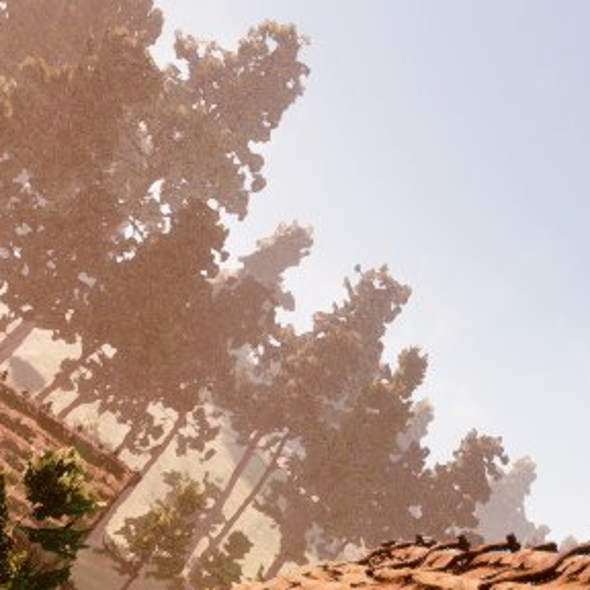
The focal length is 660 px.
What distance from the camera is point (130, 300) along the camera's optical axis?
59.8 meters

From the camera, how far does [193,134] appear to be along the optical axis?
71202 millimetres

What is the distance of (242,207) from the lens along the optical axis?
8415 cm

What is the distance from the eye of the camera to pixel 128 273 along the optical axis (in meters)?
55.0

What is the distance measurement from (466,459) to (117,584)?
37621 millimetres

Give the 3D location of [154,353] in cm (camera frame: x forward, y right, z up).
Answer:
(5685, -1115, -527)

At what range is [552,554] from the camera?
26.1 ft

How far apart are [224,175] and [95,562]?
4069 centimetres

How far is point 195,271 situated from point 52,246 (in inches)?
436

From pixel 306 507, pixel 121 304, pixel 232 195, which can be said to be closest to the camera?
pixel 121 304

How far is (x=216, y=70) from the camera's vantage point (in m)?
86.9

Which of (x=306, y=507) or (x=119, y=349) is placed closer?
(x=119, y=349)

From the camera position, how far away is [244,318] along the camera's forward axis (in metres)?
71.9

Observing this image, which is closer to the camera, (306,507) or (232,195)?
(306,507)

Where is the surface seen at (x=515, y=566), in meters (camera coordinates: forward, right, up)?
(8.27, 3.04, -3.76)

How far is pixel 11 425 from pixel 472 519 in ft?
165

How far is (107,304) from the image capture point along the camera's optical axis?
55240mm

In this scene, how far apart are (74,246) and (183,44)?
34197 mm

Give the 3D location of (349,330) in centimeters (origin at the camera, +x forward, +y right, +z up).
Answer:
(7829, 679, -459)

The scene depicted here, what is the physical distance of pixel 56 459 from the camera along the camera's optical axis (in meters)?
10.2

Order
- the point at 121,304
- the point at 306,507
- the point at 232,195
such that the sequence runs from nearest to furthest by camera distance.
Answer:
the point at 121,304, the point at 306,507, the point at 232,195

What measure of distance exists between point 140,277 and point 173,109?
24.9 metres
